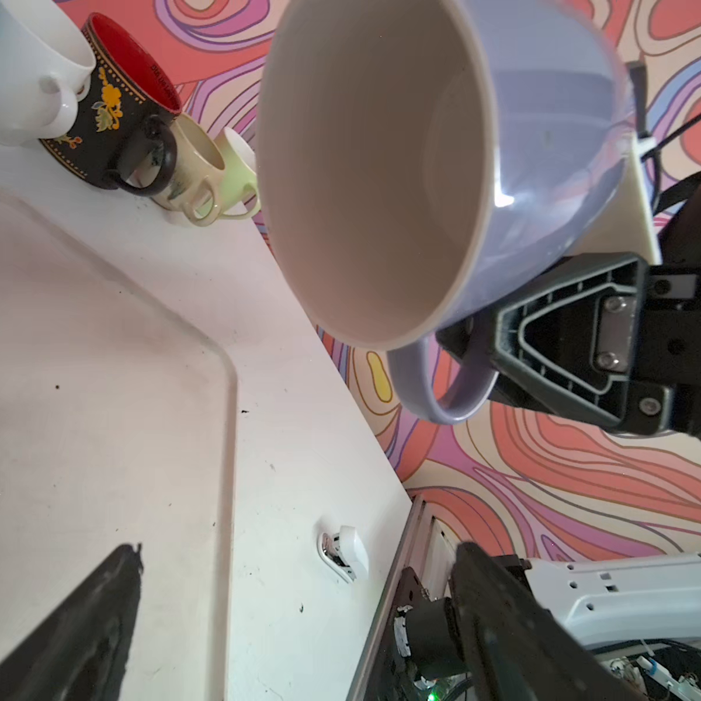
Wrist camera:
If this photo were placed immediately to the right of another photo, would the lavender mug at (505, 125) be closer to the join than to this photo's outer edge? No.
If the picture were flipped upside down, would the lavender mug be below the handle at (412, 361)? Yes.
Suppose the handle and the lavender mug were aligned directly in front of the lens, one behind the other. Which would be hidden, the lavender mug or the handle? The handle.
